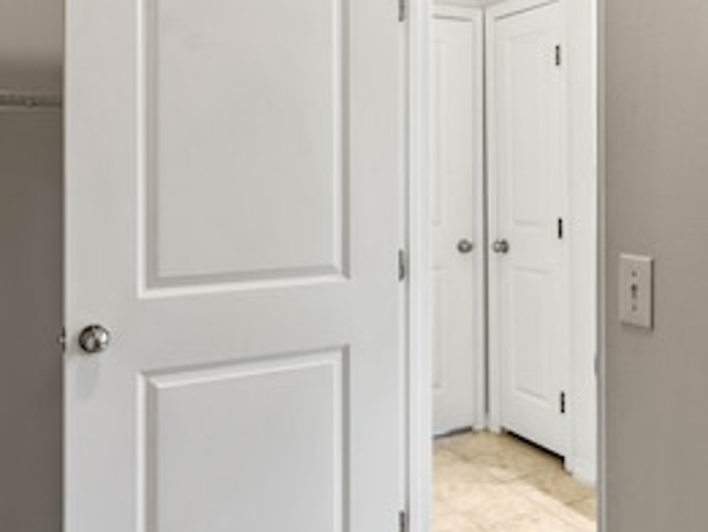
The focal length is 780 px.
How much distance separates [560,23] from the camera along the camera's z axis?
3183 mm

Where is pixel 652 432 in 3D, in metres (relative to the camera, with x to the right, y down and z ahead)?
(0.49, 0.27, 1.28)

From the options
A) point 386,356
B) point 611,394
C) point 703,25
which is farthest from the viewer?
point 386,356

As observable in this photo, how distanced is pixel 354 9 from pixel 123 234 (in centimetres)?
81

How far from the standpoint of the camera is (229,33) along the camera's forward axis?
191cm

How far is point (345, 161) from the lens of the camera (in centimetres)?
207

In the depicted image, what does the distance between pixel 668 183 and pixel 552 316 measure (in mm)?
2271

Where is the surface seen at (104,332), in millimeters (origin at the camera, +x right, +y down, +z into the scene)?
(-546, 136, 1879)

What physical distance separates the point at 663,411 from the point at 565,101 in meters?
2.19

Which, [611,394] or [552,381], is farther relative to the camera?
[552,381]

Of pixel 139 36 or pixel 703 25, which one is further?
pixel 139 36

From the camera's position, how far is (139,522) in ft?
6.51

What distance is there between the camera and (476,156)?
3667 millimetres

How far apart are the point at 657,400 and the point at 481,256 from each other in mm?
2505

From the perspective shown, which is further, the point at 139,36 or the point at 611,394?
the point at 139,36

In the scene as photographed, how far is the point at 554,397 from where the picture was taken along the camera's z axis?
3.42 m

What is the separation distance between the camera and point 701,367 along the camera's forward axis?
1.17 meters

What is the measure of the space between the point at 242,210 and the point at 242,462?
62cm

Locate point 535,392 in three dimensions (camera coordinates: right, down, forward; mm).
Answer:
(835, 556, 3555)

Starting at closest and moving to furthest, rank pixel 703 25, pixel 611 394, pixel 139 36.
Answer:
pixel 703 25 < pixel 611 394 < pixel 139 36

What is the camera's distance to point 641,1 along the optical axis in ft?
3.96

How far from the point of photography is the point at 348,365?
215 cm

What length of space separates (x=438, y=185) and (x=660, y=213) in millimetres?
2407
